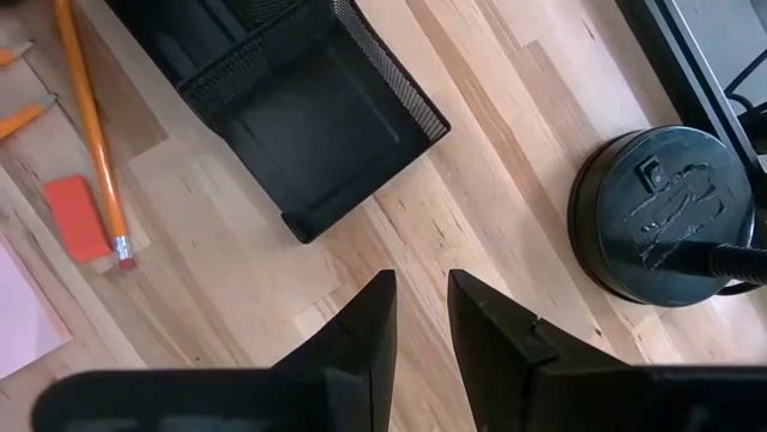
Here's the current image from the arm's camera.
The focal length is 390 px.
In which lateral direction, left or right, does the organizer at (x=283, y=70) sit relative to the gripper?
Left

Would the organizer remain out ahead of the end effector after it moves 370 mm forward? Yes or no?
No

How much up-down offset separates the organizer from the TCP's approach line in the tool frame in mm?
Up: 56 mm

